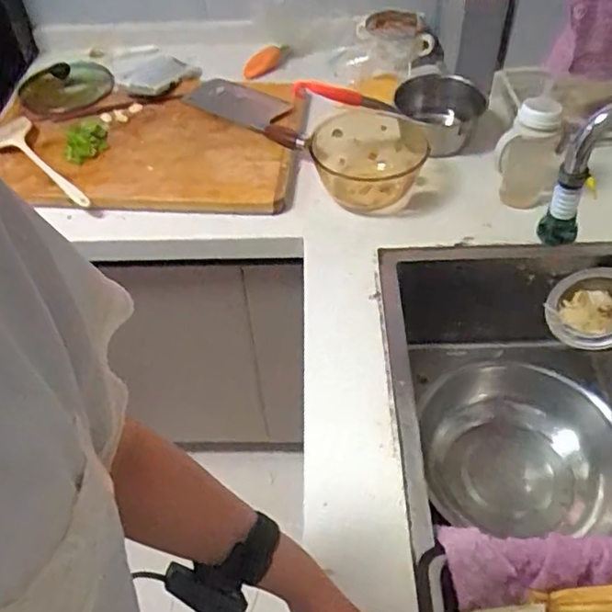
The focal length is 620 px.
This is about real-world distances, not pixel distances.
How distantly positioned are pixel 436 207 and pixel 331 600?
0.63 meters

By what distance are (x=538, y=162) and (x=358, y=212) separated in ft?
0.95

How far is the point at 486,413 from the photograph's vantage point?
880mm

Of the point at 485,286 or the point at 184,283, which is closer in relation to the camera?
the point at 485,286

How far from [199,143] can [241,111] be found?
0.10m

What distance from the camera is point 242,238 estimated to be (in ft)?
3.09

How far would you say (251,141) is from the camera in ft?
3.44

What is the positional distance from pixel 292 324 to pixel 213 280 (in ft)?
0.55

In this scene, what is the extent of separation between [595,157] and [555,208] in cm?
43.0

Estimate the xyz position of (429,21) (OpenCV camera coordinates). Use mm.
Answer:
(229, -526, 1154)

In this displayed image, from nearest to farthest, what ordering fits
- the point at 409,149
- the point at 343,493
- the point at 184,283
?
1. the point at 343,493
2. the point at 409,149
3. the point at 184,283

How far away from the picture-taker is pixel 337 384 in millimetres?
758

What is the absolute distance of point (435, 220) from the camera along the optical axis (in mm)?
933

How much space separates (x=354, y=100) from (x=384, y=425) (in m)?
0.50

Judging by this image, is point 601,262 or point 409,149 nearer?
point 601,262

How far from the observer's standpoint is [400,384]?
0.74 meters

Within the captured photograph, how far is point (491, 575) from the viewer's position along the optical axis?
1.994ft

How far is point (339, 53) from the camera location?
45.10 inches

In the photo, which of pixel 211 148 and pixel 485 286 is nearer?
pixel 485 286

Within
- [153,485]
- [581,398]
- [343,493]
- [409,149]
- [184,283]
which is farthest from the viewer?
[184,283]

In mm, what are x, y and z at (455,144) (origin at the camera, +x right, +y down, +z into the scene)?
(240, -259, 1002)

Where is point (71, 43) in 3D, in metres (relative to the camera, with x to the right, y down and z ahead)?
(-0.494, -0.552, 1.312)

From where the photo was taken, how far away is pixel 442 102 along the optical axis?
3.675 feet
